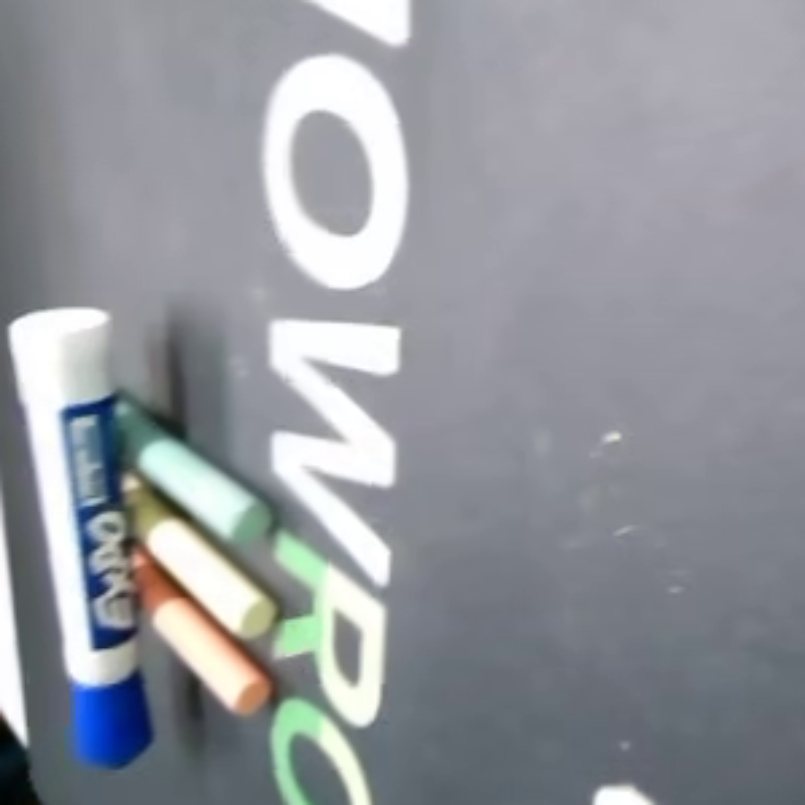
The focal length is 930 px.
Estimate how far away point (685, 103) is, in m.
0.110
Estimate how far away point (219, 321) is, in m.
0.198
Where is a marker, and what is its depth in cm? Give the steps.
Position in the image: (82, 531)
Edge pixels: (48, 542), (128, 534)
Apparent span = √((128 - 48)² + (542 - 534)²) = 80 px
Actual span ≈ 1.8 cm
Distance from the camera = focal length · actual span / apparent span = 930 · 1.8 / 80 = 20.9 cm
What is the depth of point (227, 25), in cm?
17.3
